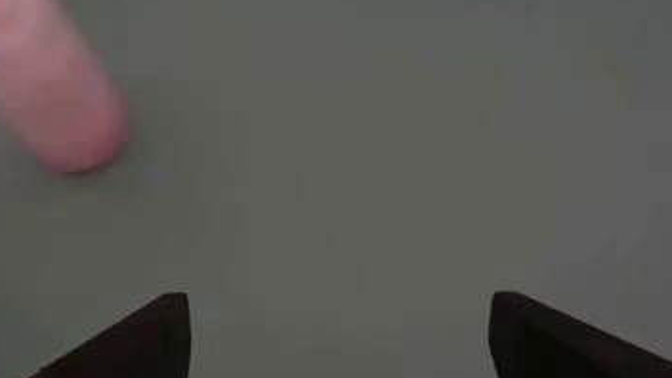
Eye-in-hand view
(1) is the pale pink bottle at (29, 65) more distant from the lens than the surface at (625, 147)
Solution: No
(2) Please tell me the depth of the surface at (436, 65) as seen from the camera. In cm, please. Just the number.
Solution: 21.0
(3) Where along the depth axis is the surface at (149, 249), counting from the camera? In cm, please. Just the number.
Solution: 19.0
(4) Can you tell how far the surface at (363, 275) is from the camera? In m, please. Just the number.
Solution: 0.181
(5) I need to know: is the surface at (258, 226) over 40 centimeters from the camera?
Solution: No
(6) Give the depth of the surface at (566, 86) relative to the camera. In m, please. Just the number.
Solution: 0.202
